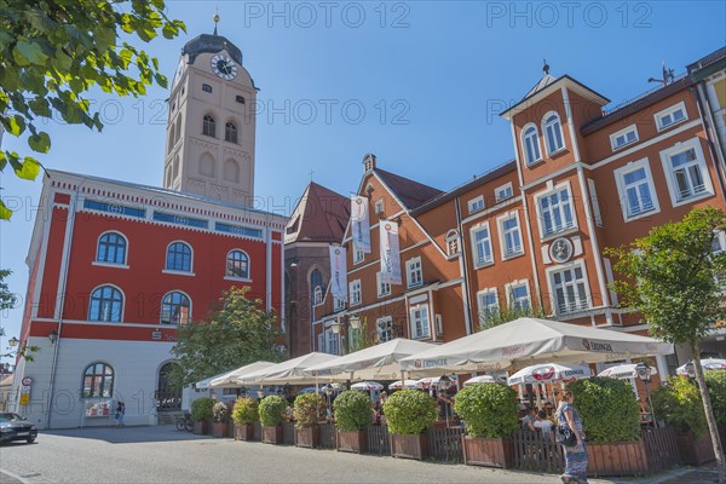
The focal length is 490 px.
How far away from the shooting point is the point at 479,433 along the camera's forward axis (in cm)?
1043

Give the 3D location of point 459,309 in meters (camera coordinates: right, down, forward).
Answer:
(5.29, 3.69, 26.91)

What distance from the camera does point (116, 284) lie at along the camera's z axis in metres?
31.4

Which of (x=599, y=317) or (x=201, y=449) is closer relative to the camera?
(x=201, y=449)

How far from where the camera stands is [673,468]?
368 inches

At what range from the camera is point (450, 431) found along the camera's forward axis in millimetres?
11500

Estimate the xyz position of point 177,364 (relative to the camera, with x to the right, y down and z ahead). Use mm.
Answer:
(-11446, 7569, 30172)

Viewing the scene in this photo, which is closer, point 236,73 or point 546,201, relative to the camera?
point 546,201

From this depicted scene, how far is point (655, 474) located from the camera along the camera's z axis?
8734 millimetres

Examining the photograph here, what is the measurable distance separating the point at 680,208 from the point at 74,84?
2065 centimetres

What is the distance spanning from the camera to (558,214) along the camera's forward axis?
73.0ft

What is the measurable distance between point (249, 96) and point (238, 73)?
9.01 ft

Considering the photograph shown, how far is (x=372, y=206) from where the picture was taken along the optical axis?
1340 inches

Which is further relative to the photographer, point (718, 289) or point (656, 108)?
point (656, 108)

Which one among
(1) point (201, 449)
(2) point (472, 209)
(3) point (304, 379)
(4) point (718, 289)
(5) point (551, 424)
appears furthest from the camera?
(2) point (472, 209)

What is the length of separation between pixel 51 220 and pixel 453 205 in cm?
2414

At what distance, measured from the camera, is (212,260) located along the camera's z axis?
117 feet

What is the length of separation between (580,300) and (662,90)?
918 centimetres

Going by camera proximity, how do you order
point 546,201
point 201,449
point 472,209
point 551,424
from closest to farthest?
point 551,424
point 201,449
point 546,201
point 472,209

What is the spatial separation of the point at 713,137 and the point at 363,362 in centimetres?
1534

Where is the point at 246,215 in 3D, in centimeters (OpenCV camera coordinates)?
(-914, -204, 3834)

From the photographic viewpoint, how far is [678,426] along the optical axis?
9891 millimetres

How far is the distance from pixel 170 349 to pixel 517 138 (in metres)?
24.7
